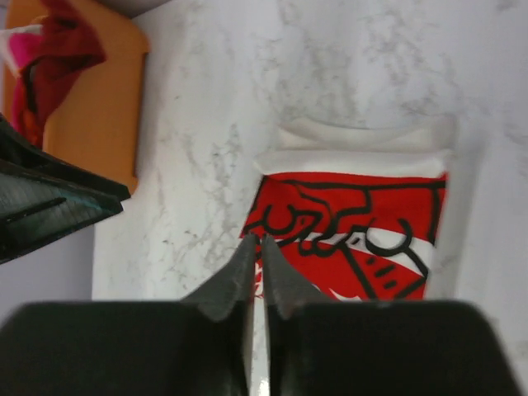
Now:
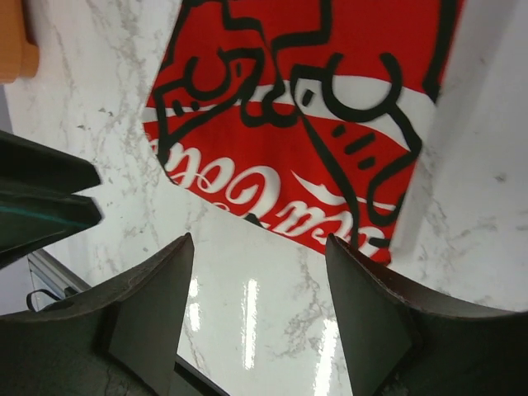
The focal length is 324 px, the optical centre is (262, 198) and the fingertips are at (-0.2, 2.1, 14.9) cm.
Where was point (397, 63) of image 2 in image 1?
[408, 224]
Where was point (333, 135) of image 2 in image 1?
[367, 264]
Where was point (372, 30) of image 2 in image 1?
[395, 206]
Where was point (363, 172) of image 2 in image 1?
[387, 290]
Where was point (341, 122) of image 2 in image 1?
[373, 256]
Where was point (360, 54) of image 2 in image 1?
[387, 218]
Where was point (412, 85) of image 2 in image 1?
[419, 236]
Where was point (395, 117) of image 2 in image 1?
[409, 254]
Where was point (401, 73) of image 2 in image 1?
[411, 229]
